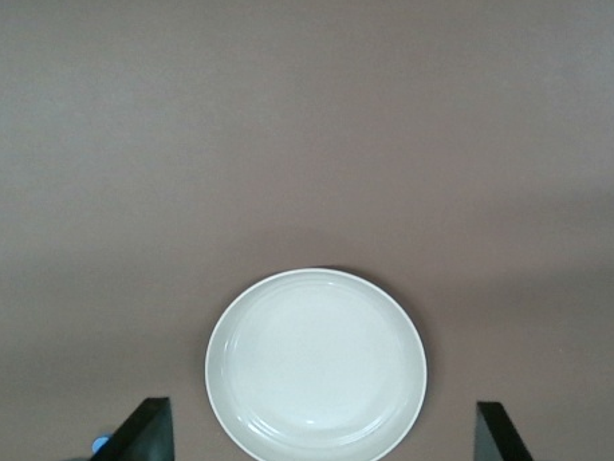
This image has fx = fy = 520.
What side-to-side motion aligns the claw with the plate at (x=315, y=370)?
(1) 3.0 centimeters left
(2) 3.0 centimeters right
1
How far must you still advance to be level with the plate at (x=315, y=370)?
(1) 30.4 centimeters
(2) 16.1 centimeters
1
